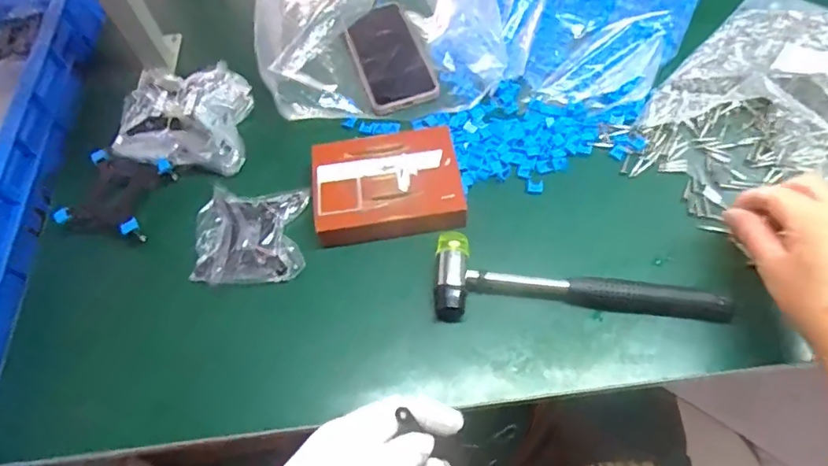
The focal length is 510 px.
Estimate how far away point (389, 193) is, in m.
0.473
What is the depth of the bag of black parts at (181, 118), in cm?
52.8
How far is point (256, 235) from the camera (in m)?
0.478
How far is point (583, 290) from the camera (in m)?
0.422
